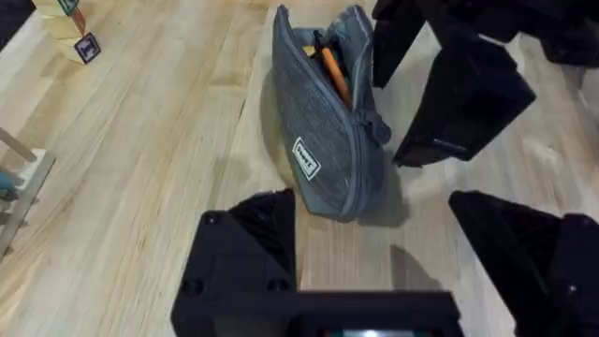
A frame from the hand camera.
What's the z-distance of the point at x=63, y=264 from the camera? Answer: ~29.8 centimetres.
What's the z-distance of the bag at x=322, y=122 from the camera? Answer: ~28.9 centimetres.
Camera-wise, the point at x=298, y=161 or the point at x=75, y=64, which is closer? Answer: The point at x=298, y=161.
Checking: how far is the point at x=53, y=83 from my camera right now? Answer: ~40.2 centimetres.
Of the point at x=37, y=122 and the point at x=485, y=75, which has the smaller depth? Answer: The point at x=485, y=75.
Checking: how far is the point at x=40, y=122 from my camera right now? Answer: ~37.4 centimetres.
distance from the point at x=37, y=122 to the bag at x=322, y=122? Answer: ~31.8 centimetres.
